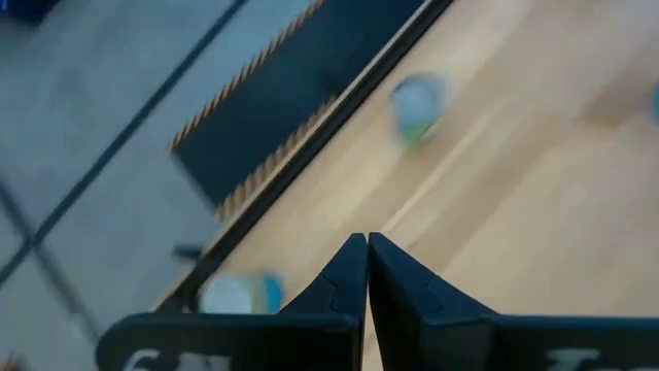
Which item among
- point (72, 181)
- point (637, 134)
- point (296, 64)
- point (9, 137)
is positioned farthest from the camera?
point (9, 137)

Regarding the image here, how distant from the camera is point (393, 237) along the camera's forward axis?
45.4cm

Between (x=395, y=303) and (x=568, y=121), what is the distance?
19.08 inches

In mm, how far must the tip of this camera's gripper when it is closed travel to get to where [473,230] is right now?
368

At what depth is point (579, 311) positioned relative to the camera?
0.39m

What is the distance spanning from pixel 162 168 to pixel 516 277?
5.186 feet

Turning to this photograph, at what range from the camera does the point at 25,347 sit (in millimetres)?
1524

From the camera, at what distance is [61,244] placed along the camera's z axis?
161.6 centimetres

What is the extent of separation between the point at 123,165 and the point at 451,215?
170.1cm

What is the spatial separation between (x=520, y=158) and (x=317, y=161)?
0.917ft

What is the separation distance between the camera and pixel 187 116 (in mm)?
1623

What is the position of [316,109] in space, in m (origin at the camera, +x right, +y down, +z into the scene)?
(-0.067, -0.340, 1.437)

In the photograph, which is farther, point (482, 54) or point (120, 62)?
point (120, 62)

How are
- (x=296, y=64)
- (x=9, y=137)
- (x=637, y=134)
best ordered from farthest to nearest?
(x=9, y=137) → (x=296, y=64) → (x=637, y=134)

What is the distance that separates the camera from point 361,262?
82 mm

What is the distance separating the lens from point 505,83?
46.5 cm

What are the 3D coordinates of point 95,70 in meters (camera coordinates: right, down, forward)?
(-1.324, -0.659, 1.839)

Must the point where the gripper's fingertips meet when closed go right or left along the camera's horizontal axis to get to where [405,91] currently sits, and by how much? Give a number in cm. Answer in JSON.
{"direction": "right", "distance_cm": 8.0}

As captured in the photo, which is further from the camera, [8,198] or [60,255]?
[8,198]

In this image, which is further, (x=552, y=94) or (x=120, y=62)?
(x=120, y=62)

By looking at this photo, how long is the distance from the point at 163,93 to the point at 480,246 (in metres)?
1.74

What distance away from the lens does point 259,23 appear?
5.422 ft

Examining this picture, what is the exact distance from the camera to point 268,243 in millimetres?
494

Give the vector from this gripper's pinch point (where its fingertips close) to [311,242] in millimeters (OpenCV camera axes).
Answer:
(-40, 59, 369)

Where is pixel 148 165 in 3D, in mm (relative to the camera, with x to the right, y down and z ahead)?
(-889, -112, 1604)

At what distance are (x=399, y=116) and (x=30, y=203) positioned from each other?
6.995ft

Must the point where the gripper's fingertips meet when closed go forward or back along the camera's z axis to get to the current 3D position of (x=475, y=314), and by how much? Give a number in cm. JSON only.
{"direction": "back", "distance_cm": 5.2}
